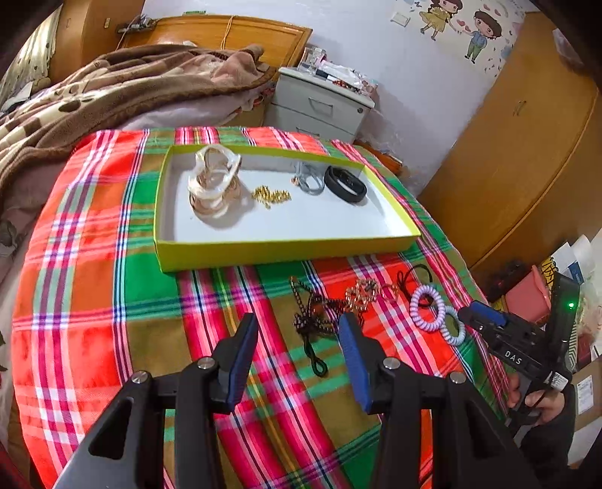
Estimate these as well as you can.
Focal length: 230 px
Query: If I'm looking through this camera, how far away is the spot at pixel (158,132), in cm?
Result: Around 26.0 cm.
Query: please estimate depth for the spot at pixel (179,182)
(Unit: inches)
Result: Around 8.6 in.
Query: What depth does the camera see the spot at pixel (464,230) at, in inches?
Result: Around 32.6 in.
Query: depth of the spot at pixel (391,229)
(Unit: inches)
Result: Around 11.6 in.
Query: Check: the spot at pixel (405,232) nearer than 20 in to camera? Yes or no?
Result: Yes.
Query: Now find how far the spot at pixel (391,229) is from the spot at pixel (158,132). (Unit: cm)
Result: Around 36.5 cm.
